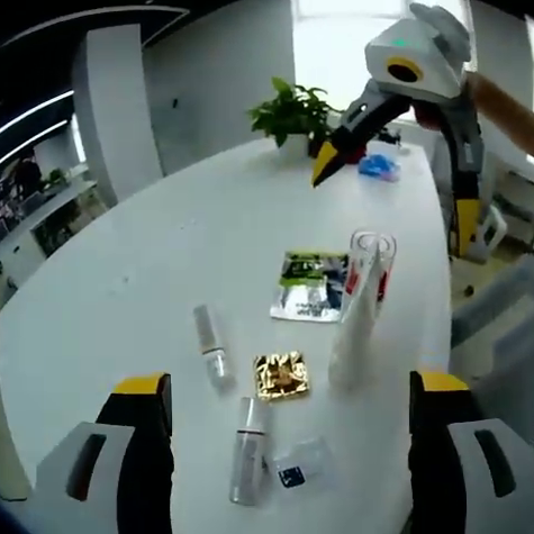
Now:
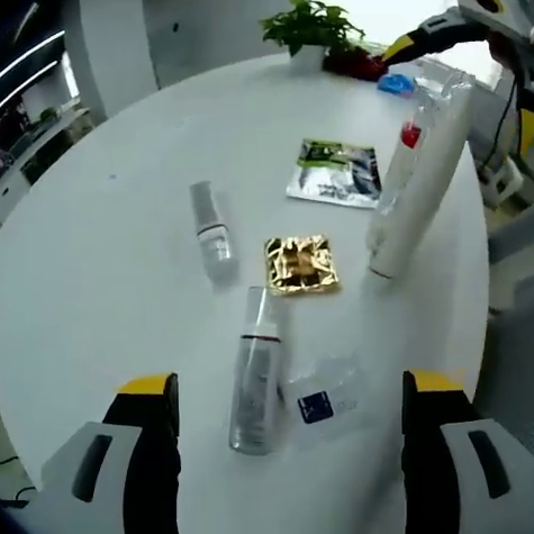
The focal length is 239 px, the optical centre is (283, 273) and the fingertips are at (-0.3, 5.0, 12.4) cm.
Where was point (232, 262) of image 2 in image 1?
[228, 377]
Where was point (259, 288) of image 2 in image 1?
[247, 398]
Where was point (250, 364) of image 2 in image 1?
[243, 450]
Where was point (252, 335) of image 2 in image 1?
[244, 430]
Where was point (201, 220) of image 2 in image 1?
[203, 342]
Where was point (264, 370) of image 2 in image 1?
[253, 453]
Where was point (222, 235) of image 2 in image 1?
[220, 357]
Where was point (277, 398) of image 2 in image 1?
[262, 471]
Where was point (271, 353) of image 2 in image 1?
[258, 442]
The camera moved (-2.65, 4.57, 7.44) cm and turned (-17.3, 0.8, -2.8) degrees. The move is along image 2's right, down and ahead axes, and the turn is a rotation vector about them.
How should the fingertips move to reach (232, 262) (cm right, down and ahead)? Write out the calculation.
Same point in image 1: (228, 377)
Lens distortion: too large to triangulate
Estimated depth ~ 20.2 cm
Right of the camera = (x - centre x) * depth / focal length = (232 - 283) * 20.2 / 239 = -4.3 cm
Down from the camera = (y - centre y) * depth / focal length = (262 - 273) * 20.2 / 239 = -0.9 cm
From the fingertips = (right, down, depth) - fingertips = (-4.3, -0.9, 20.2) - (-0.3, 5.0, 12.4) = (-4.0, -5.9, 7.8) cm
Between the fingers? no
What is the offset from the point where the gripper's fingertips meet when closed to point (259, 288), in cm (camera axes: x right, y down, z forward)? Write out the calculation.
Same point in image 1: (247, 398)
Lens distortion: too large to triangulate
Estimated depth ~ 18.0 cm
Right of the camera = (x - centre x) * depth / focal length = (259 - 283) * 18.0 / 239 = -1.8 cm
Down from the camera = (y - centre y) * depth / focal length = (288 - 273) * 18.0 / 239 = 1.1 cm
From the fingertips = (right, down, depth) - fingertips = (-1.8, 1.1, 18.0) - (-0.3, 5.0, 12.4) = (-1.5, -3.9, 5.6) cm
Between the fingers? no
